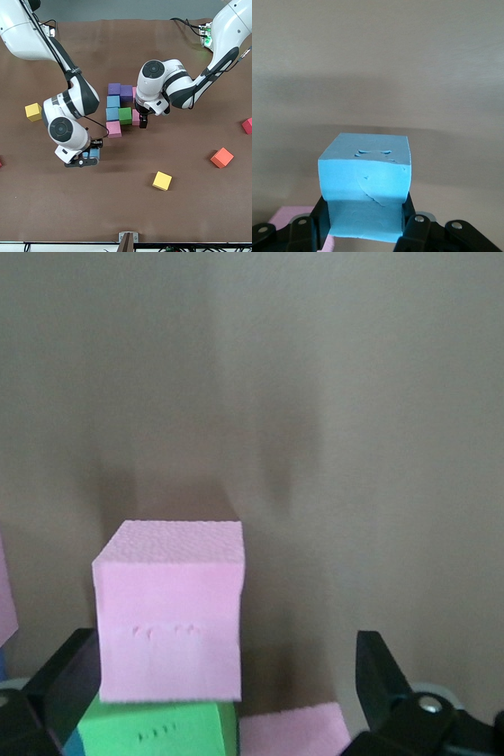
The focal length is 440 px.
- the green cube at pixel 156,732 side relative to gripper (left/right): left
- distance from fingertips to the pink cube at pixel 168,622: 0.026 metres
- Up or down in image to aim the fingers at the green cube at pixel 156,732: down
